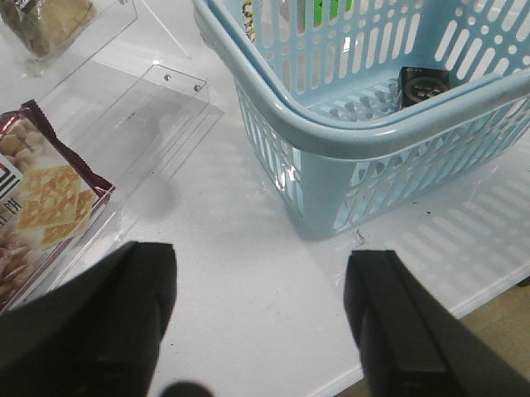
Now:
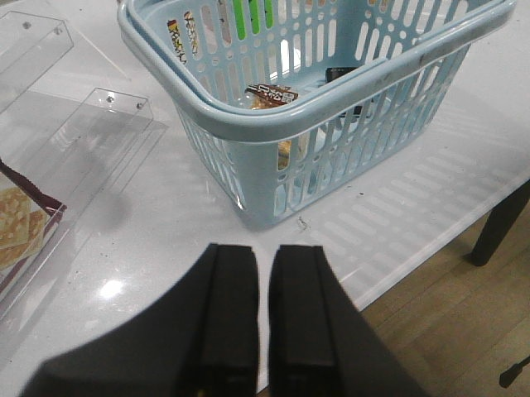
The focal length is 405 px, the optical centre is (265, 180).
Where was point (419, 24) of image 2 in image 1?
[521, 30]
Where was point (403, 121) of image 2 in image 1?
[491, 141]
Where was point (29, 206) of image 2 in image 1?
[79, 185]
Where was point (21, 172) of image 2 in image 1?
[73, 148]
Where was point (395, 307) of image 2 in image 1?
hidden
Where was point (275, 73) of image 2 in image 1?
[345, 67]
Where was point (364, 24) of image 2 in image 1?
[452, 22]
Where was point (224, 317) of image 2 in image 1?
on the gripper
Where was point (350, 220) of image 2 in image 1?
[414, 241]
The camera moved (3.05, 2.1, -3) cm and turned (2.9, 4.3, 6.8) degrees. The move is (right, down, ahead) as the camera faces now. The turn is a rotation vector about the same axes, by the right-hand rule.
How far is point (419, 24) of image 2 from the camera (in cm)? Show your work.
Same point in image 1: (521, 30)
Lens distortion: small
Corrected for the turn = (521, 30) rotated by (-2.9, -4.3, -6.8) degrees = (459, 33)
Parallax in x = 459 - 419 = 40 px
Pixels from centre = 459 - 265 = 194 px
Depth = (focal length × move right - pixels from centre × move ahead) / parallax = (405 × 3.05 - 194 × (-3)) / 40 = (1235.25 - (-582)) / 40 = 1817.25 / 40 = 45.4 cm
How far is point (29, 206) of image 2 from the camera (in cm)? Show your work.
Same point in image 1: (79, 185)
Lens distortion: small
Corrected for the turn = (79, 185) rotated by (-2.9, -4.3, -6.8) degrees = (43, 231)
Parallax in y = 231 - 206 = 25 px
Pixels from centre = 231 - 180 = 51 px
Depth = (focal length × move down - pixels from centre × move ahead) / parallax = (405 × 2.1 - 51 × (-3)) / 25 = (850.5 - (-153)) / 25 = 1003.5 / 25 = 40.1 cm
